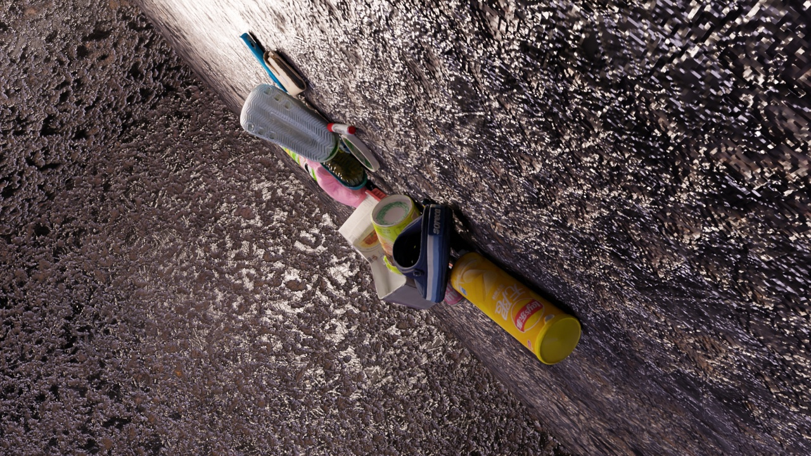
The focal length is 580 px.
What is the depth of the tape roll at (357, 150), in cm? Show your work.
Edge pixels: (344, 134), (378, 170)
Real size across the view ~ 8.7 cm
Size in the image = sqrt((378 - 344)**2 + (170 - 134)**2) = 50 px
Distance from the camera = focal length * real size / size in the image = 580 * 8.7 / 50 = 100.9 cm
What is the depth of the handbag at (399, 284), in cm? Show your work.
Edge pixels: (375, 259), (429, 309)
Real size across the view ~ 17.2 cm
Size in the image = sqrt((429 - 375)**2 + (309 - 259)**2) = 74 px
Distance from the camera = focal length * real size / size in the image = 580 * 17.2 / 74 = 134.8 cm
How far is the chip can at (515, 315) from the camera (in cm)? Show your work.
Edge pixels: (452, 266), (575, 348)
Real size across the view ~ 21.0 cm
Size in the image = sqrt((575 - 452)**2 + (348 - 266)**2) = 148 px
Distance from the camera = focal length * real size / size in the image = 580 * 21.0 / 148 = 82.3 cm
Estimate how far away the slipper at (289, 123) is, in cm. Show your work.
Edge pixels: (245, 101), (336, 147)
Real size across the view ~ 20.0 cm
Size in the image = sqrt((336 - 245)**2 + (147 - 101)**2) = 102 px
Distance from the camera = focal length * real size / size in the image = 580 * 20.0 / 102 = 113.7 cm
